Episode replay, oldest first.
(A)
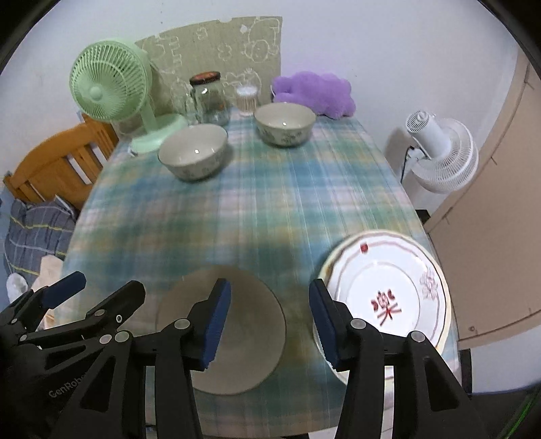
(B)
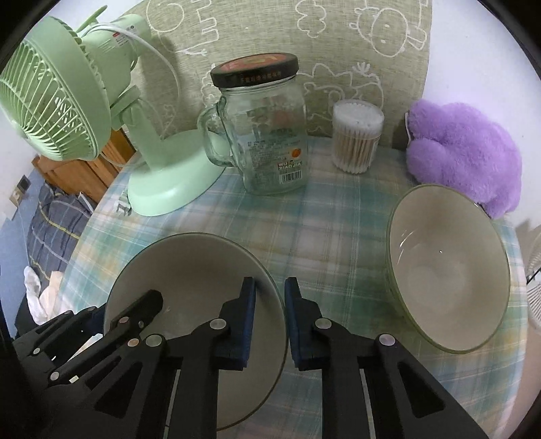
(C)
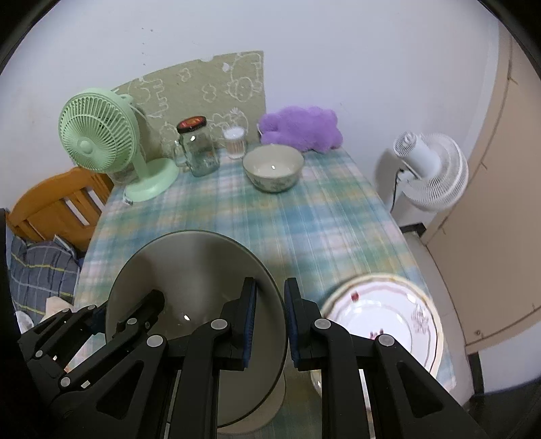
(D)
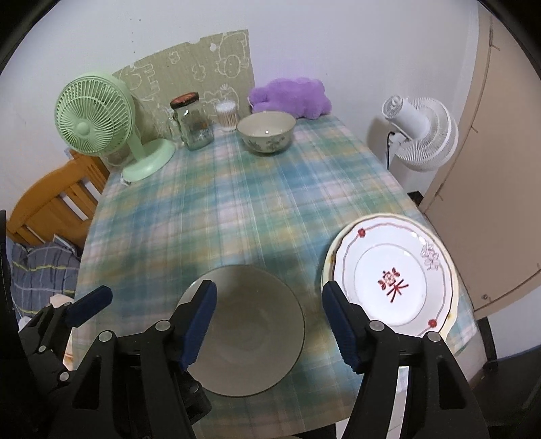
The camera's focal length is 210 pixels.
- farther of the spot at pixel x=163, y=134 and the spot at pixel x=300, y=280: the spot at pixel x=163, y=134
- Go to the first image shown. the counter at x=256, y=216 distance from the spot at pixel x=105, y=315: 26.1 cm
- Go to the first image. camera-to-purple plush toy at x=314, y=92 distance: 43.1 cm
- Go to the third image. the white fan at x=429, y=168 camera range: 48.3 cm
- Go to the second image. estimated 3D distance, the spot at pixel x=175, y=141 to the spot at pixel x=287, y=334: 31.9 cm
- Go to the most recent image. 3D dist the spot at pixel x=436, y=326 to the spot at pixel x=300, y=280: 19.5 cm
